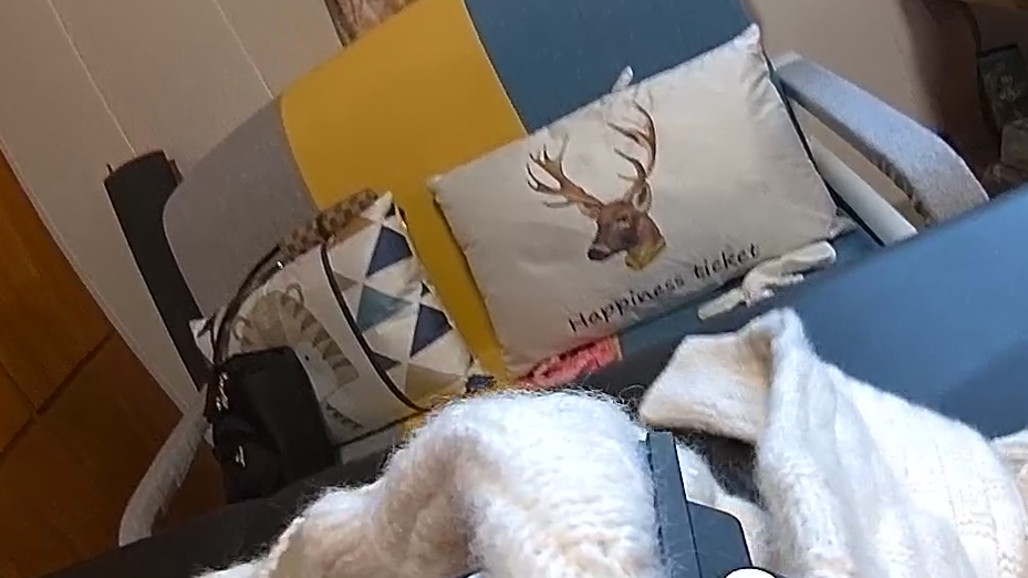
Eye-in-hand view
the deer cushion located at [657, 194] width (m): 0.30
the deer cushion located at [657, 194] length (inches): 19
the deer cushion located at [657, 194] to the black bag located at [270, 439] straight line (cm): 66
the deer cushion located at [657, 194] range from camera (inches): 34
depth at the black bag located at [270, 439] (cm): 90
